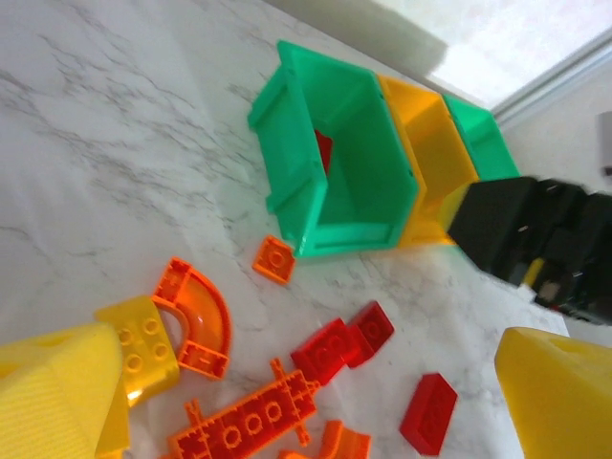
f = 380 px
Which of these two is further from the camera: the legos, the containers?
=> Looks like the containers.
